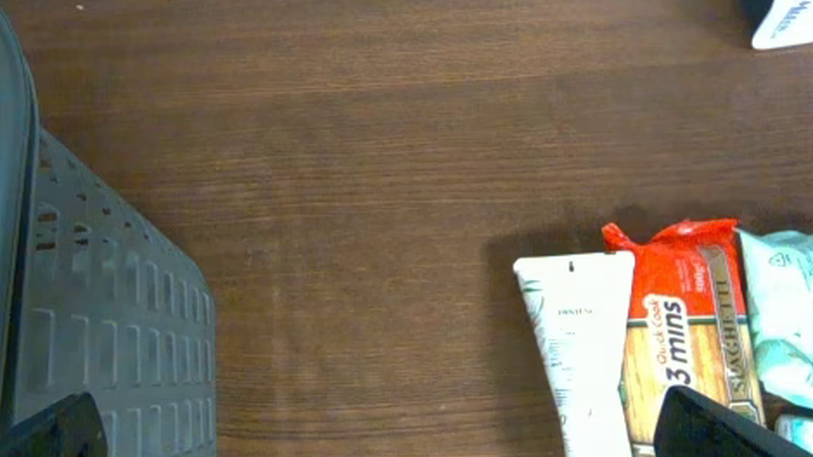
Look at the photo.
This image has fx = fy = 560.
Find the left/right offset of the grey basket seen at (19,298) relative to the tips of the gripper.
A: right: 9.8 cm
B: left: 9.8 cm
-> B
how far in front of the tool tip is the grey basket, along the approach
A: 2.8 cm
B: 5.5 cm
C: 10.8 cm
D: 21.4 cm
-> B
